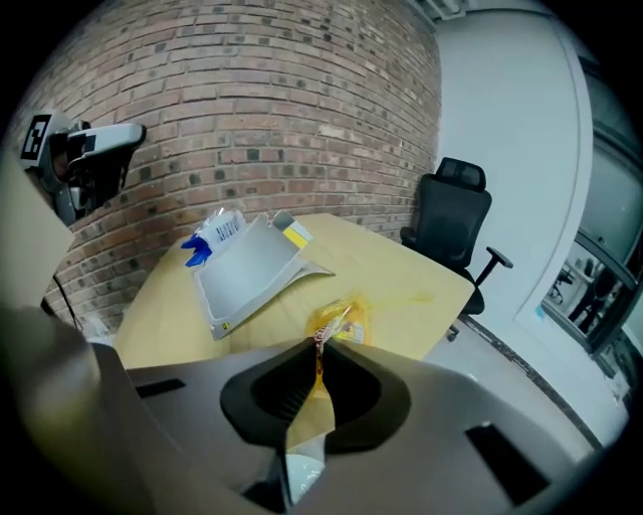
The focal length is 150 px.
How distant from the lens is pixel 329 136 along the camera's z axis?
20.36 inches

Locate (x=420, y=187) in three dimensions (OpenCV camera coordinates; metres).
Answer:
(0.691, -0.526, 0.889)

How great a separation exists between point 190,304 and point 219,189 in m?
0.43

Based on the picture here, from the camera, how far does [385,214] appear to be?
0.91 m

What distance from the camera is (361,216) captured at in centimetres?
81.5

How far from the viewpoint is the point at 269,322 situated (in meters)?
0.17

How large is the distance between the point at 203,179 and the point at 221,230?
0.32 meters

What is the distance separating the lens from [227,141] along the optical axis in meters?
0.37

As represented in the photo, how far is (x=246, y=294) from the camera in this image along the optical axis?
171 mm

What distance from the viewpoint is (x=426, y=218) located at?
3.003 feet

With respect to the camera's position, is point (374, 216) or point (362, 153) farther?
point (374, 216)

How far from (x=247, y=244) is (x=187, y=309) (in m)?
0.13

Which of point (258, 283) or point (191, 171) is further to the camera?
point (191, 171)

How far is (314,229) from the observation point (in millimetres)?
470

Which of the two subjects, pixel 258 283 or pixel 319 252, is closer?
pixel 258 283

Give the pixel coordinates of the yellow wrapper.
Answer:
(337, 325)

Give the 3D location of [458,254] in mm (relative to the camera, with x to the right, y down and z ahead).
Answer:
(972, -55, 861)

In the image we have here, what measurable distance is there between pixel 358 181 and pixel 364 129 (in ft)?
0.84
